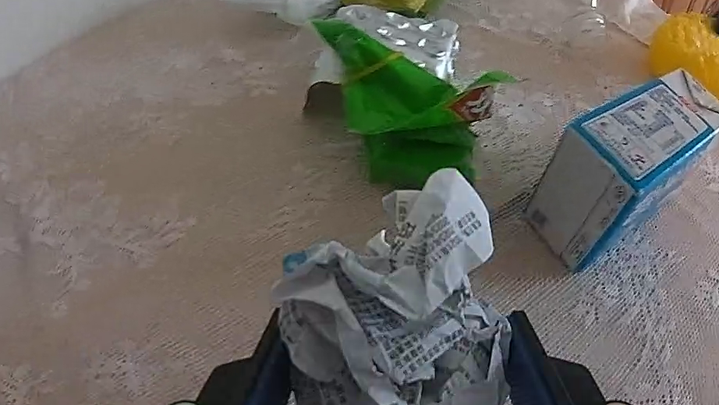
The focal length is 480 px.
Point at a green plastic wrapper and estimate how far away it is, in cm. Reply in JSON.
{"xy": [412, 119], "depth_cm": 19.3}
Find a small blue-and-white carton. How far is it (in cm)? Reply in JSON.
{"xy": [625, 154], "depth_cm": 16.9}
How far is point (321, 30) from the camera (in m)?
0.201
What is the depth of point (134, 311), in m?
0.174
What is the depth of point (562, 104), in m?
0.274
